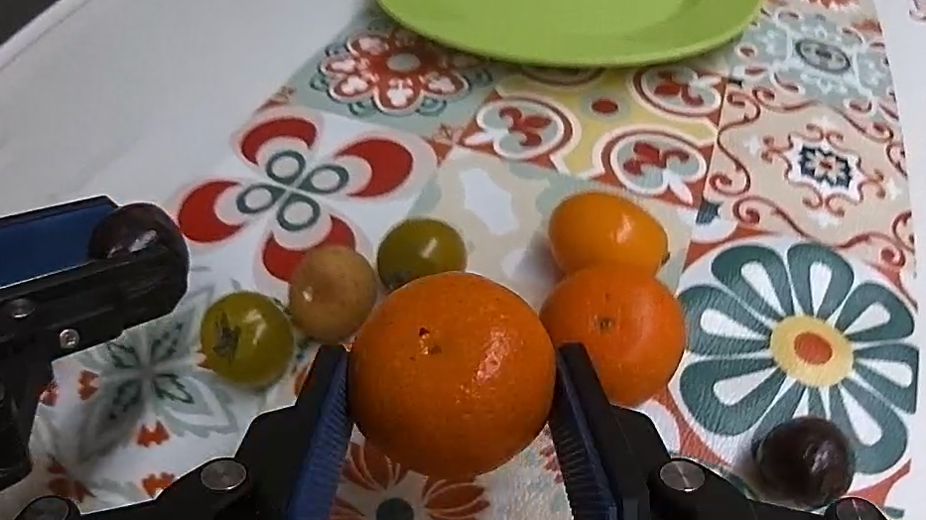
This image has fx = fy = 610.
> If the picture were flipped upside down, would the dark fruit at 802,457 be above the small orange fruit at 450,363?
Yes
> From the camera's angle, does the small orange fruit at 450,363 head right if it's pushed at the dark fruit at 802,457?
Yes
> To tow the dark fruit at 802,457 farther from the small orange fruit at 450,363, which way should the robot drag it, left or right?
Right
